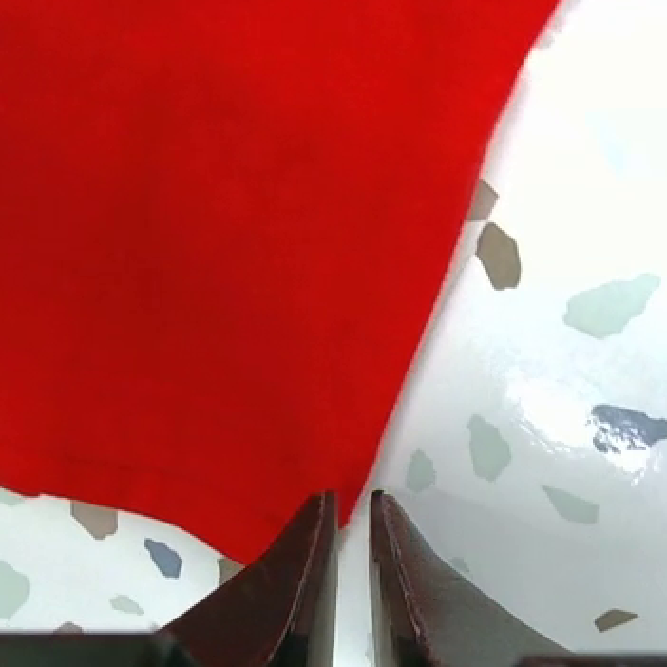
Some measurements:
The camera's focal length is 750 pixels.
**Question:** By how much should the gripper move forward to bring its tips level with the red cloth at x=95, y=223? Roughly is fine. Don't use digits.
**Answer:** Five centimetres.

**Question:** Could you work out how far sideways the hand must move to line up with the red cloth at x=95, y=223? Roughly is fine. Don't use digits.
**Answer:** Left by five centimetres.

